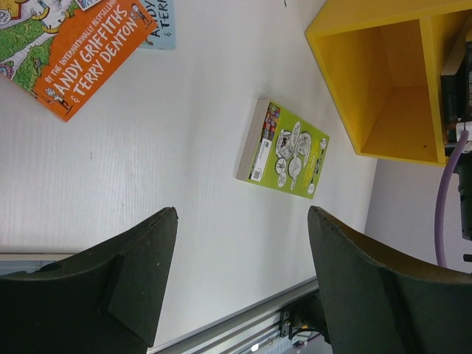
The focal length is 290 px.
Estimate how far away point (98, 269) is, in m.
0.07
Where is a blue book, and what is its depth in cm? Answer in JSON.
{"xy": [161, 38], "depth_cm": 31.4}
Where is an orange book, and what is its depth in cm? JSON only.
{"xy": [61, 49], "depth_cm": 23.5}
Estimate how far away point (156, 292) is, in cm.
11.7
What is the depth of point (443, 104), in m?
0.48
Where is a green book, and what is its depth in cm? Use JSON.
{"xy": [284, 153], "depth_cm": 48.5}
